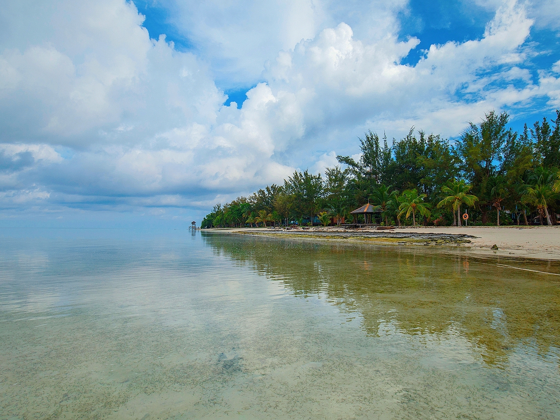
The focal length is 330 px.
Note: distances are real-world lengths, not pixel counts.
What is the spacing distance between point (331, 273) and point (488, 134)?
4404cm

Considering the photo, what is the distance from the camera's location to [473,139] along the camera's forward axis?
1836 inches

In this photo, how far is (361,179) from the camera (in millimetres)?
60434

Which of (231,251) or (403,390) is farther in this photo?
(231,251)

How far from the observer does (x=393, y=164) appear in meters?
55.8

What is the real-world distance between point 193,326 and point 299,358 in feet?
7.20

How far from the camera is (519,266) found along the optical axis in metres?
11.8

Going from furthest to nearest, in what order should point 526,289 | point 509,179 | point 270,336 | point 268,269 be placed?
point 509,179
point 268,269
point 526,289
point 270,336

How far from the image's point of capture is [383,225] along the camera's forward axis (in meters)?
46.7

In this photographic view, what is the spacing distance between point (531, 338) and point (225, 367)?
13.4 ft

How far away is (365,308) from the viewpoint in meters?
6.19

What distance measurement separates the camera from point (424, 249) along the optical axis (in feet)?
71.6

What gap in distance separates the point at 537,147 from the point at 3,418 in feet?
190

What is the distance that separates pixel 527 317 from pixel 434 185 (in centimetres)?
4856

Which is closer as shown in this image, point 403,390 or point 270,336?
point 403,390

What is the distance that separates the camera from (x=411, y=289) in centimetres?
810

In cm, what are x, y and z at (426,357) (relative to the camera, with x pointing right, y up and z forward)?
(173, -174, 386)

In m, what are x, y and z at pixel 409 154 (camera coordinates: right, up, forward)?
(22.19, 9.49, 56.12)

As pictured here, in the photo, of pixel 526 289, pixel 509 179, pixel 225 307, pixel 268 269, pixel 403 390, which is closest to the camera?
pixel 403 390

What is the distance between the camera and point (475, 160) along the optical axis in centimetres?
4341

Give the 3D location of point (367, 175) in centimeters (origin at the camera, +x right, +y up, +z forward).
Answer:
(1667, 659, 6213)

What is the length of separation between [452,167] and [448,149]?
12.6ft

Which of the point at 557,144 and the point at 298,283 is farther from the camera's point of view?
the point at 557,144
